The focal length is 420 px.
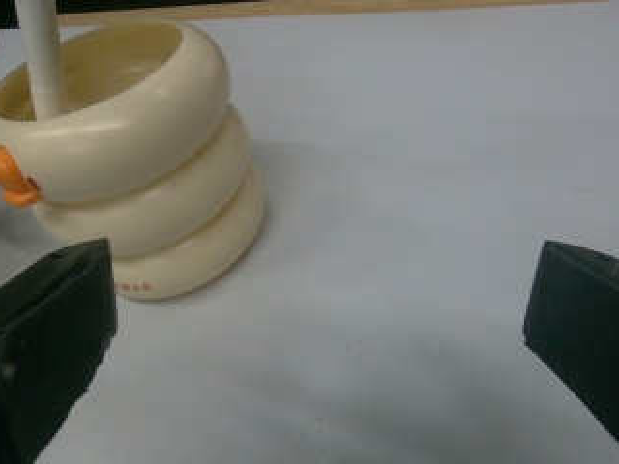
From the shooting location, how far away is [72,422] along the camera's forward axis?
0.17 m

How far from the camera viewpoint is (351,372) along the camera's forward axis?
0.543 feet

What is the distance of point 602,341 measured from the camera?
70 mm

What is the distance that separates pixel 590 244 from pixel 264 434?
0.16 m

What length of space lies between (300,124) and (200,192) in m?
0.14

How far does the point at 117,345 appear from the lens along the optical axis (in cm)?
18.8

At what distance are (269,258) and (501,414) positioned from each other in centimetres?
11.7

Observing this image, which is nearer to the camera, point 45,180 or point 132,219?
point 45,180

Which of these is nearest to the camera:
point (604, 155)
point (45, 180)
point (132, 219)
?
point (45, 180)

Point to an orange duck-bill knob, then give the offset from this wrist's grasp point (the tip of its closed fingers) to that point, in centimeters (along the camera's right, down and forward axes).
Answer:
(12, 178), offset (-10.0, -2.7, 2.1)

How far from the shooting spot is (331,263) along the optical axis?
0.663 ft

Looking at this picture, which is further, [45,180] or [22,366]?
[45,180]

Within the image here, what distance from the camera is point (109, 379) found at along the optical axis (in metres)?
0.18

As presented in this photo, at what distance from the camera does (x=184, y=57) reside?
0.15 meters

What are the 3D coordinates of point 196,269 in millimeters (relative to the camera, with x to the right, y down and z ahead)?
(-50, 17, 181)

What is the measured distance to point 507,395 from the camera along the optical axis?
6.01 inches

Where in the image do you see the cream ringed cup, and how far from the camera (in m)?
(138, 163), 0.141 m

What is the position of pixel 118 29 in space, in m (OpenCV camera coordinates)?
(-0.087, -0.093, 0.185)

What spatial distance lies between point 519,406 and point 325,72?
0.26 metres
